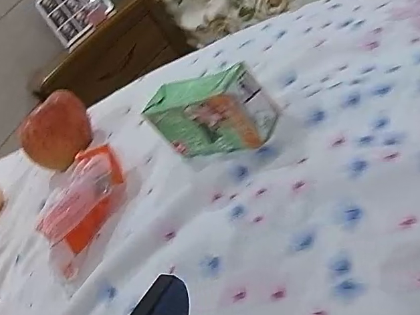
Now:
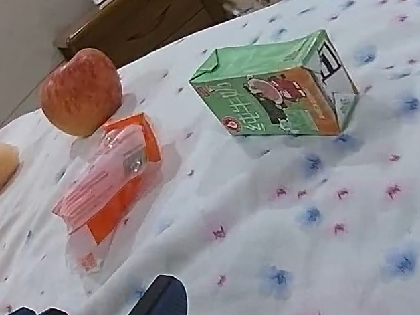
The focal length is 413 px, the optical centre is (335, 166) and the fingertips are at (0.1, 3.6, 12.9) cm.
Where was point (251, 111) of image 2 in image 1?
[193, 134]
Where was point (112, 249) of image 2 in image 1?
[88, 259]
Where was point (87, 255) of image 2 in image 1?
[67, 265]
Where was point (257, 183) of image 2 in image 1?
[198, 192]
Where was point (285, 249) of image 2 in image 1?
[217, 241]
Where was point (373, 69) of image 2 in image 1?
[292, 90]
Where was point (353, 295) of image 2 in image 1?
[264, 270]
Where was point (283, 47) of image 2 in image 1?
[215, 78]
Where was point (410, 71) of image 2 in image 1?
[321, 88]
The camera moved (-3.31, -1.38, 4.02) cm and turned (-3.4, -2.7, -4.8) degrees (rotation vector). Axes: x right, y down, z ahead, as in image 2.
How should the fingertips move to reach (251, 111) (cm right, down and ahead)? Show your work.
In image 1: (193, 134)
Lens distortion: too large to triangulate
Estimated depth ≈ 23.0 cm
Right of the camera = (x - centre x) × depth / focal length = (251 - 335) × 23.0 / 413 = -4.7 cm
Down from the camera = (y - centre y) × depth / focal length = (111 - 166) × 23.0 / 413 = -3.1 cm
Offset = (right, down, depth) - fingertips = (-4.7, -3.1, 23.0) - (0.1, 3.6, 12.9) = (-4.8, -6.7, 10.1) cm
Between the fingers? no
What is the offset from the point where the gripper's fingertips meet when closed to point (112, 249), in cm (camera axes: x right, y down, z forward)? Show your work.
In image 1: (88, 259)
Lens distortion: too large to triangulate
Estimated depth ≈ 22.5 cm
Right of the camera ≈ -13.8 cm
Down from the camera ≈ 5.1 cm
Offset = (right, down, depth) - fingertips = (-13.8, 5.1, 22.5) - (0.1, 3.6, 12.9) = (-13.9, 1.5, 9.6) cm
Between the fingers? no
